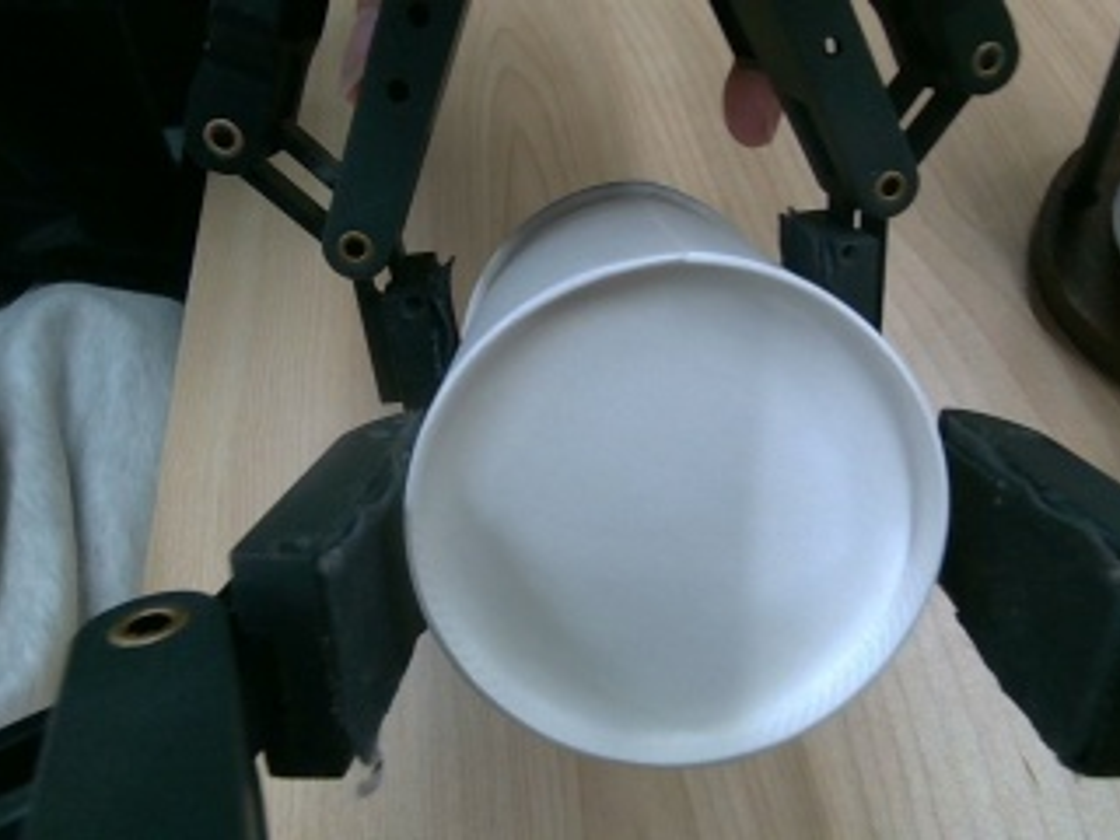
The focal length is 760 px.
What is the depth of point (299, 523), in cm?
7.0
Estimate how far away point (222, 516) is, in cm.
21.5
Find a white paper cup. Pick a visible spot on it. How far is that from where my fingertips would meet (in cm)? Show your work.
Where the fingertips would meet: at (681, 463), depth ≈ 11.2 cm
White paper cup: at (677, 484), depth ≈ 7.7 cm
Ahead = object depth - fingertip depth = 7.7 - 11.2 = -3.5 cm
Right of the fingertips ≈ -0.3 cm
Down from the fingertips ≈ 0.0 cm
Total distance = √(ahead² + right² + down²) = √((-3.5)² + (-0.3)² + 0.0²) = 3.5 cm
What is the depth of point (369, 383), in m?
0.231
